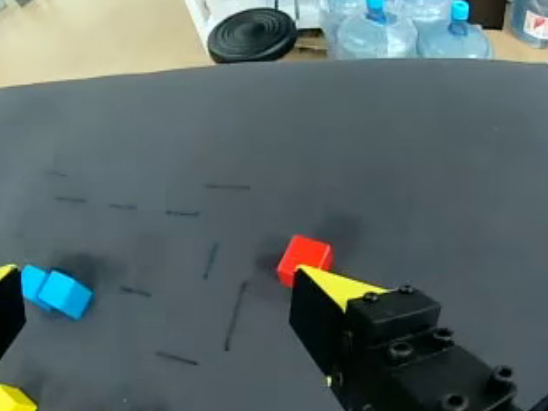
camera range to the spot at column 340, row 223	12.0 in
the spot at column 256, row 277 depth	11.5 in
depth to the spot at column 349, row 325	3.4 in
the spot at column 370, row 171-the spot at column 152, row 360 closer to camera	the spot at column 152, row 360
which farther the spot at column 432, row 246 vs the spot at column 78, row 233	the spot at column 78, row 233
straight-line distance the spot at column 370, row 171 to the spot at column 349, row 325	10.1 in
